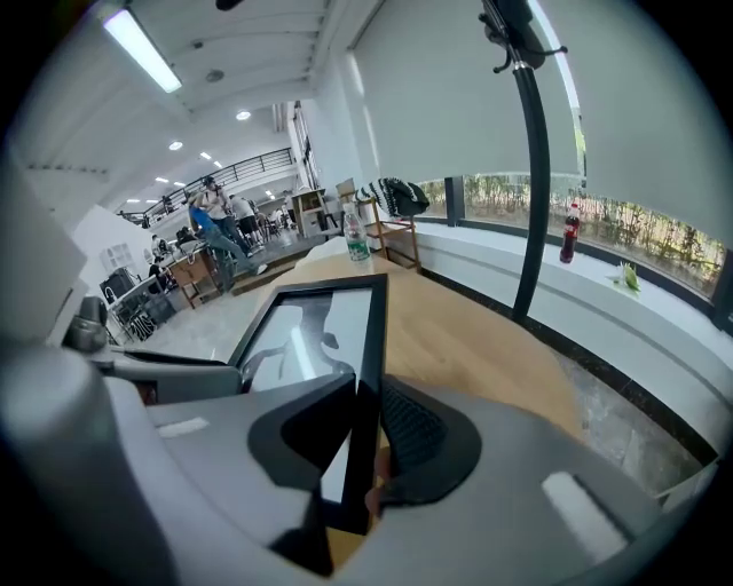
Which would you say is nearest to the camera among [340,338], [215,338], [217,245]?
[340,338]

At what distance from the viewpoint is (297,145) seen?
4.640m

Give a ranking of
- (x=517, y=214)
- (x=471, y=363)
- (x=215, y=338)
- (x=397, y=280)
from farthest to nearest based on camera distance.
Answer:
(x=215, y=338) > (x=517, y=214) > (x=397, y=280) > (x=471, y=363)

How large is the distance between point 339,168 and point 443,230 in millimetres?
1810

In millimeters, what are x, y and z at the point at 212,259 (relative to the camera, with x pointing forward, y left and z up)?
(2015, 2313, 446)

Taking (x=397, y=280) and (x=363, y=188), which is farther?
(x=363, y=188)

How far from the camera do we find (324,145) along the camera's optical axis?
87.71 inches

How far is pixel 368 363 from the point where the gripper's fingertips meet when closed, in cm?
1.4

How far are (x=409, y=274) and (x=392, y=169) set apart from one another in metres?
1.453

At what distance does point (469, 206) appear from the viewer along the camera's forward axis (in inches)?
42.97

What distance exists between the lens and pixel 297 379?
124 millimetres

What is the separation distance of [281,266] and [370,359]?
8.532ft

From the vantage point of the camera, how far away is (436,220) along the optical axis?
1359 millimetres

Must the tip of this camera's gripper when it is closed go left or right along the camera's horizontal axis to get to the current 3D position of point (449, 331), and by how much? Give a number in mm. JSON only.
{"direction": "right", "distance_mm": 151}

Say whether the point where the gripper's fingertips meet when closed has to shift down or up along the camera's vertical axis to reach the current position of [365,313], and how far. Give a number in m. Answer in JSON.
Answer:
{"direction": "up", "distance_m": 0.032}

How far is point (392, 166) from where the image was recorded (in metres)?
1.434

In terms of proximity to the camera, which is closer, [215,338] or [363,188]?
[363,188]

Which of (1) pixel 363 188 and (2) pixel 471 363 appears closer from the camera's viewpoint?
(2) pixel 471 363

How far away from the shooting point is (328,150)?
2.186m

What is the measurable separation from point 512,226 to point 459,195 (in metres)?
0.433

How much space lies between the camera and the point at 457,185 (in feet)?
3.349

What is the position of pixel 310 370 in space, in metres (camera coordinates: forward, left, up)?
(0.127, 0.046, -0.065)

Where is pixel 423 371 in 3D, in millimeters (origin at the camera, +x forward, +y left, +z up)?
(232, -79, -120)

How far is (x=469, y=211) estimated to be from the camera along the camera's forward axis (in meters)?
1.109

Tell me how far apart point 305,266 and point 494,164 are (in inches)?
44.88

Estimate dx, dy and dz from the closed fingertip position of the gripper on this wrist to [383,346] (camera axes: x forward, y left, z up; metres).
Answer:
(0.019, -0.018, 0.010)

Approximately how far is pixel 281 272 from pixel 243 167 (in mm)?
5220
